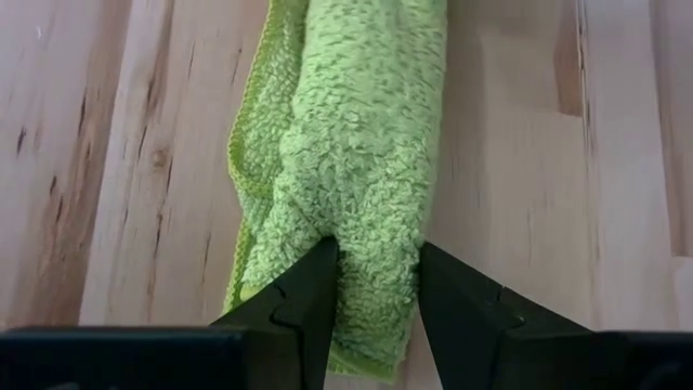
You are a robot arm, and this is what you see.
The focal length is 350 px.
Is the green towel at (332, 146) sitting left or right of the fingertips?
left
